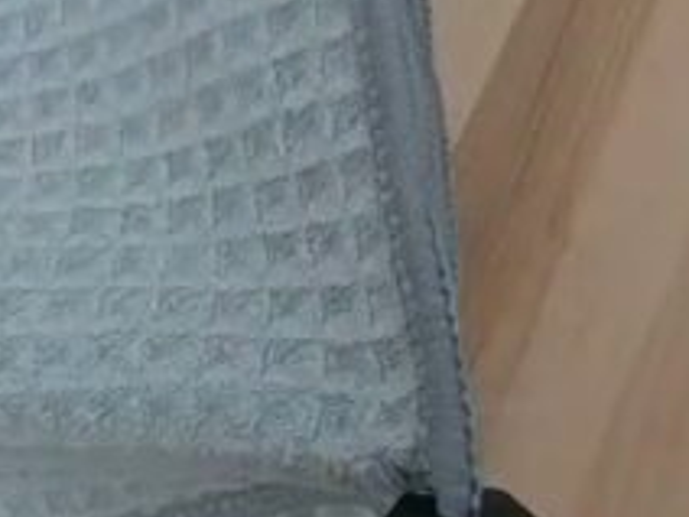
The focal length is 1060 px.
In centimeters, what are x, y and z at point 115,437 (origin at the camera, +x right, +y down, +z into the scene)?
(-3.4, 2.6, 15.3)

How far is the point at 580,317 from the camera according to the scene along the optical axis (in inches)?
7.33

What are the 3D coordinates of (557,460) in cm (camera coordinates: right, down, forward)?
(3.7, 3.6, 18.2)

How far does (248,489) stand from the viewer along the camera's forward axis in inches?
6.00

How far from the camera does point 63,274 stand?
6.28 inches

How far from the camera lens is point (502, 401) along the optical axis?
0.596 feet

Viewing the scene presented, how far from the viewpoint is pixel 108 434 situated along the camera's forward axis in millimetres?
153

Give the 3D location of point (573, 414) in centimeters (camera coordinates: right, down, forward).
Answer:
(4.1, 2.8, 18.4)

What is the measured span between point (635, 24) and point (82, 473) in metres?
0.125

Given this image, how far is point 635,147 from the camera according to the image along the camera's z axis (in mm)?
193

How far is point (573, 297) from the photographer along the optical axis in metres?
0.186

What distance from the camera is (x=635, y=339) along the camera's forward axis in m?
0.188

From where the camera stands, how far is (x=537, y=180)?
0.617 ft
